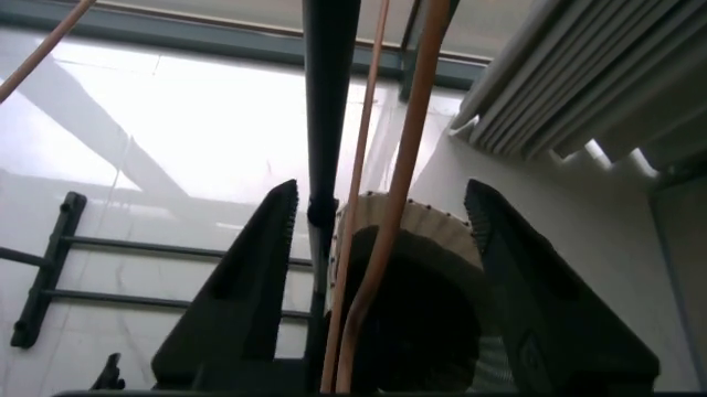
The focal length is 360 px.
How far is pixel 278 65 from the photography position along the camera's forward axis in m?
1.168

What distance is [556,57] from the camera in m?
0.826

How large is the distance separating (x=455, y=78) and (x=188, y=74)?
0.864 m

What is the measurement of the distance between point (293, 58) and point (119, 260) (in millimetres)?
788

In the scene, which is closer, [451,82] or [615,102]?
[615,102]

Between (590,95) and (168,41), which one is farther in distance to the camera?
(168,41)

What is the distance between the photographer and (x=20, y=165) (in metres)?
0.997

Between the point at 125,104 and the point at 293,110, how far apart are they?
0.512m

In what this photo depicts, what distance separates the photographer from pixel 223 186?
3.446 feet

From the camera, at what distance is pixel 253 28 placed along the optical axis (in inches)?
44.22

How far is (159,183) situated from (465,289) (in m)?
0.894

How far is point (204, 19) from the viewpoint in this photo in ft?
3.635

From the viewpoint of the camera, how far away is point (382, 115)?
1165 millimetres

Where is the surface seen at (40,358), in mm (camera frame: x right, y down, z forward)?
(-788, 404, 881)

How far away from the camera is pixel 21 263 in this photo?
33.12 inches

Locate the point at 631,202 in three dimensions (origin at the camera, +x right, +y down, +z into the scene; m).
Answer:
(0.948, 0.011, 1.202)

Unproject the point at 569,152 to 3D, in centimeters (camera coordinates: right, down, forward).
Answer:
(69.6, -14.9, 113.9)

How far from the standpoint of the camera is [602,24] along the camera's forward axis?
738 millimetres

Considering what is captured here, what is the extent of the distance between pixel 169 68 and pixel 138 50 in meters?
0.120

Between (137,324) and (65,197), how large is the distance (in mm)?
401

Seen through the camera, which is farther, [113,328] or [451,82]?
[451,82]
